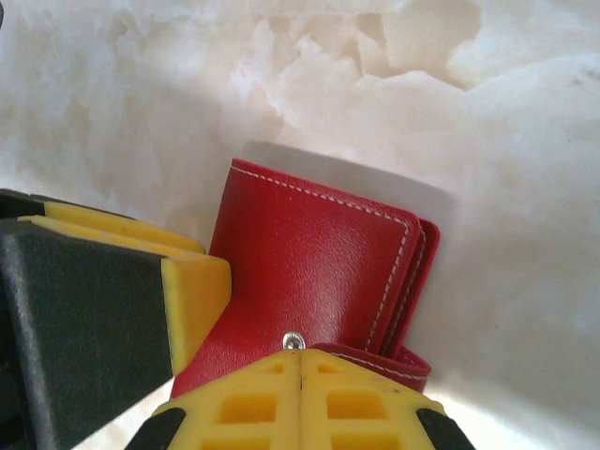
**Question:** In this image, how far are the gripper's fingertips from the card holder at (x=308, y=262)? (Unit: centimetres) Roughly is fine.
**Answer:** 4

